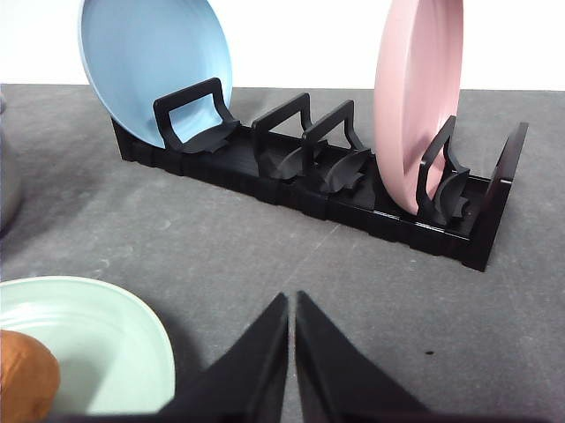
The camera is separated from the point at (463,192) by thirty-nine centimetres.
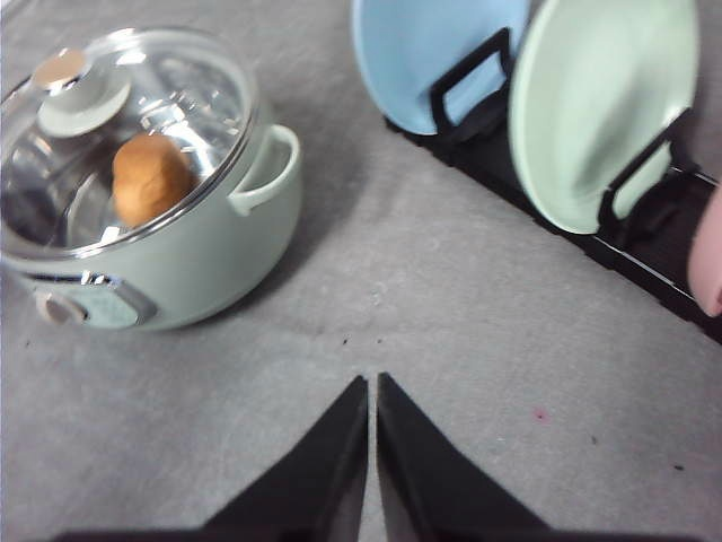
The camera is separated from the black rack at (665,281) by thirty-eight centimetres.
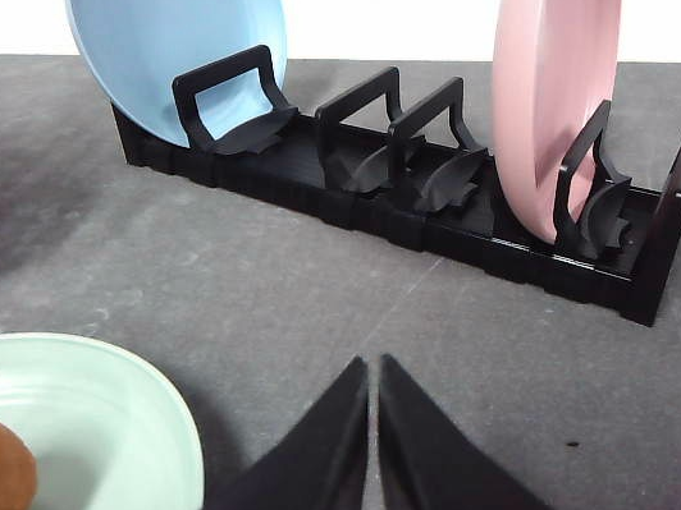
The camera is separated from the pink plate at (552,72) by thirty-five centimetres.
